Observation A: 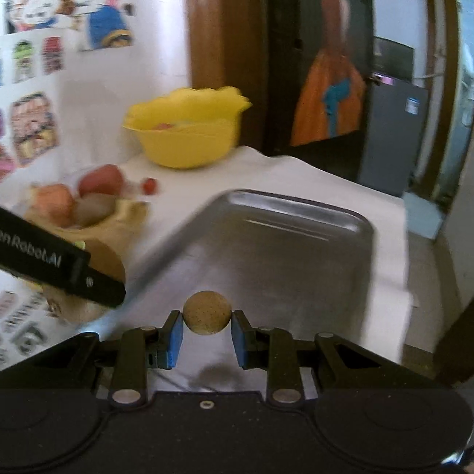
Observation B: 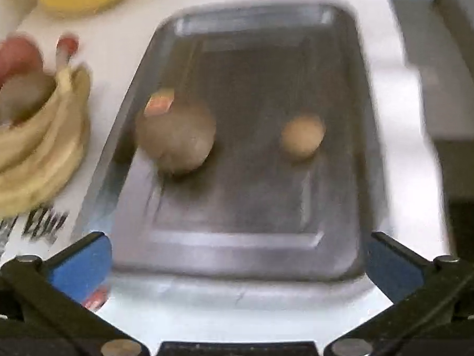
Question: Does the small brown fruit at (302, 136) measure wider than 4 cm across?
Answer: no

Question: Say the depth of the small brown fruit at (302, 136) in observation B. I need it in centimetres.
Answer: About 26.5 cm from the camera.

